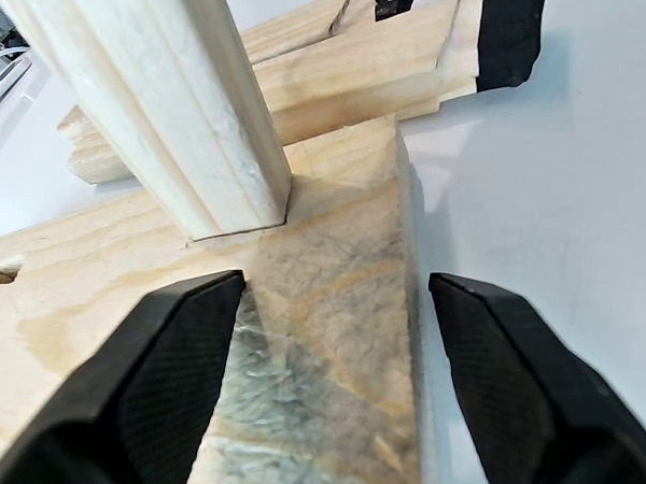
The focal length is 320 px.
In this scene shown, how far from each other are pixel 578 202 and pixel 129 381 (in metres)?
0.150

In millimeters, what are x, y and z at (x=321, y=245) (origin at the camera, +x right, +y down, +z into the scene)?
(0, 1, 101)

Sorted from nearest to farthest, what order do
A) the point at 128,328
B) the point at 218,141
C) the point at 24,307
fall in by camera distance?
1. the point at 128,328
2. the point at 218,141
3. the point at 24,307

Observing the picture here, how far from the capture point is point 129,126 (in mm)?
96

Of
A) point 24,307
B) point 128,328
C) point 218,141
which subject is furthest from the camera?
point 24,307

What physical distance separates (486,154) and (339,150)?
7.1 centimetres

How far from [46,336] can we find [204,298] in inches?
3.47

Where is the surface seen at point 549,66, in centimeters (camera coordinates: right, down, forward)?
(11.0, -8.5, 16.0)

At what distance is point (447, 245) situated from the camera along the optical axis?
0.132 meters

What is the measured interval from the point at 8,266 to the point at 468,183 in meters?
0.222

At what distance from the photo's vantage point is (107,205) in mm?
156

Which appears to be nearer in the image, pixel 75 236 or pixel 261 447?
pixel 261 447

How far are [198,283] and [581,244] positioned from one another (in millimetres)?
127

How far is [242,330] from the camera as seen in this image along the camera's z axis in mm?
98

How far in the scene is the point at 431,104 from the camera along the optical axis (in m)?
0.161

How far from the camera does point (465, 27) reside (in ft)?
0.521

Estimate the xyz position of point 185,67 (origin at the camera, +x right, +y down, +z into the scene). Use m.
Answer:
(-0.034, -0.043, 0.084)

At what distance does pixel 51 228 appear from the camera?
16.3 cm

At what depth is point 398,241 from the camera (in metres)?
0.093

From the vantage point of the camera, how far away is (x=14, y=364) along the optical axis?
11.9 cm

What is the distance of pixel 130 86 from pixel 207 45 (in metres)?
0.024

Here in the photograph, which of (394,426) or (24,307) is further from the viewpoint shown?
(24,307)

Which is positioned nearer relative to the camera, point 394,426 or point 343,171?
point 394,426
